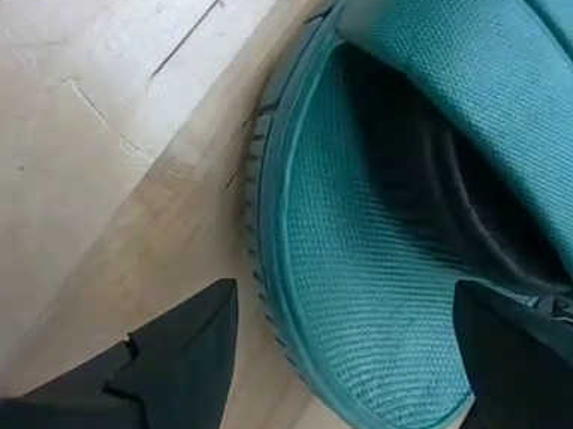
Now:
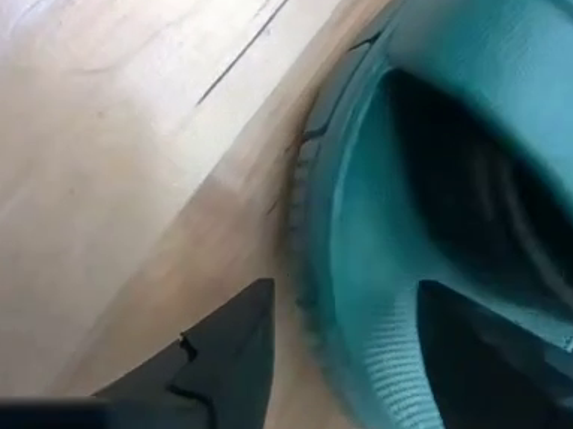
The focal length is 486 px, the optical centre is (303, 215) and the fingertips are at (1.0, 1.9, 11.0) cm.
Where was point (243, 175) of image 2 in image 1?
[199, 148]
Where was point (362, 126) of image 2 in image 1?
[312, 100]
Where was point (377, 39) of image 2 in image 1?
[330, 13]
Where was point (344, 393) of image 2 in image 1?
[299, 359]
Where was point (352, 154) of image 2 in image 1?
[302, 129]
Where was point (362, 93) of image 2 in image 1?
[313, 67]
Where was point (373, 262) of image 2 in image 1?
[327, 231]
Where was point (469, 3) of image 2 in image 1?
out of view
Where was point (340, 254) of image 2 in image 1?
[293, 230]
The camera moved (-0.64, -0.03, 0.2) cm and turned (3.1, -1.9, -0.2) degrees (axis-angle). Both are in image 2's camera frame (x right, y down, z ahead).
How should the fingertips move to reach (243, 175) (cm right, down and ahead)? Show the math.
Match in image 1: (199, 148)
Lens distortion: small
Corrected for the turn = (199, 148) rotated by (-3.1, 1.9, 0.2) degrees = (216, 175)
Parallax in x = 216 - 243 = -27 px
Pixels from centre = 216 - 303 = -87 px
Depth = (focal length × move right - pixels from centre × move ahead) / parallax = (486 × (-0.64) - (-87) × 0.2) / (-27) = (-311.04 - (-17.4)) / (-27) = -293.64 / (-27) = 10.9 cm
Right of the camera = (x - centre x) × depth / focal length = (243 - 303) × 10.9 / 486 = -1.3 cm
Down from the camera = (y - centre y) × depth / focal length = (175 - 215) × 10.9 / 486 = -0.9 cm
Offset = (right, down, depth) - fingertips = (-1.3, -0.9, 10.9) - (1.0, 1.9, 11.0) = (-2.3, -2.8, -0.1) cm
Between the fingers? no
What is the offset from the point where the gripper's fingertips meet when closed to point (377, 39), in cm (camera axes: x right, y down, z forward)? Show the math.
Match in image 1: (330, 13)
Lens distortion: small
Corrected for the turn = (330, 13) rotated by (-3.1, 1.9, 0.2) degrees = (346, 43)
Parallax in x = 346 - 377 = -31 px
Pixels from centre = 346 - 303 = 43 px
Depth = (focal length × move right - pixels from centre × move ahead) / parallax = (486 × (-0.64) - 43 × 0.2) / (-31) = (-311.04 - 8.6) / (-31) = -319.64 / (-31) = 10.3 cm
Right of the camera = (x - centre x) × depth / focal length = (377 - 303) × 10.3 / 486 = 1.6 cm
Down from the camera = (y - centre y) × depth / focal length = (39 - 215) × 10.3 / 486 = -3.7 cm
Offset = (right, down, depth) - fingertips = (1.6, -3.7, 10.3) - (1.0, 1.9, 11.0) = (0.6, -5.6, -0.7) cm
Between the fingers? no
